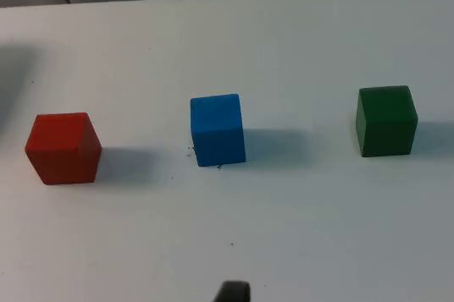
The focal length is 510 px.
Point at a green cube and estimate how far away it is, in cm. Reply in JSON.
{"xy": [387, 120], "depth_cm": 48.3}
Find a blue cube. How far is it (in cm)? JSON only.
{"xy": [218, 129], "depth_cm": 48.5}
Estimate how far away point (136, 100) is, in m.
0.595
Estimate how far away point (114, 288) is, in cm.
43.8
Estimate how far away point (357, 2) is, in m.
0.707
